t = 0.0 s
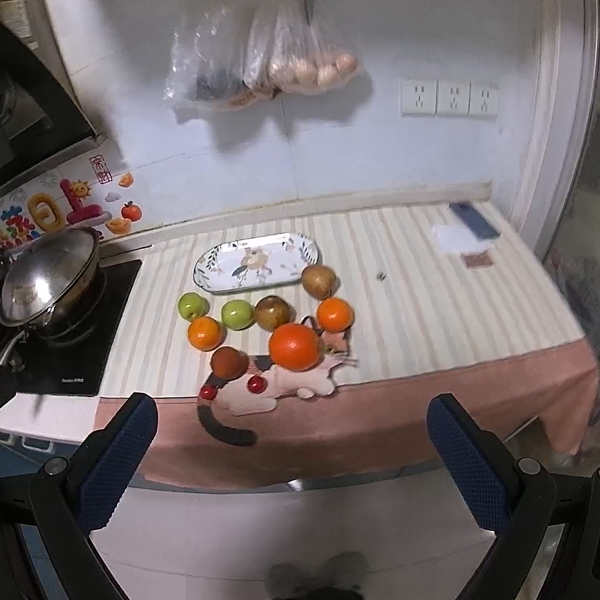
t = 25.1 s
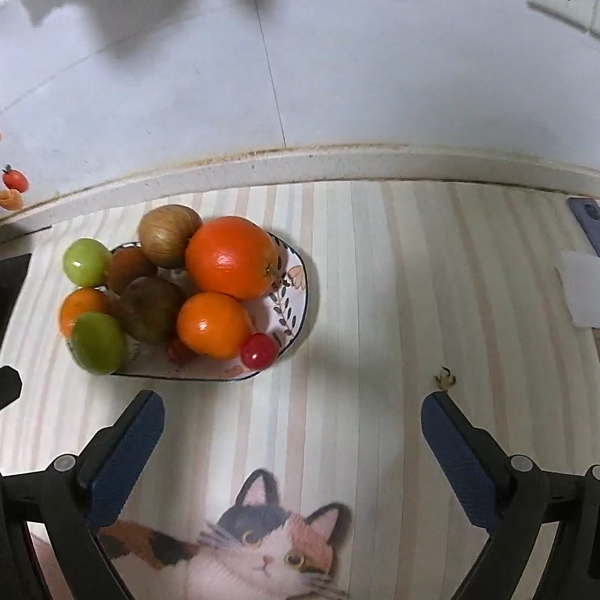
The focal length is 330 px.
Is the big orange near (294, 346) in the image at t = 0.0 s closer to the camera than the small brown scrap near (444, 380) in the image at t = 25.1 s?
No.
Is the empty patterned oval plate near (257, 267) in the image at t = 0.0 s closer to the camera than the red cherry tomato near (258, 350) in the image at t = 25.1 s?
No.
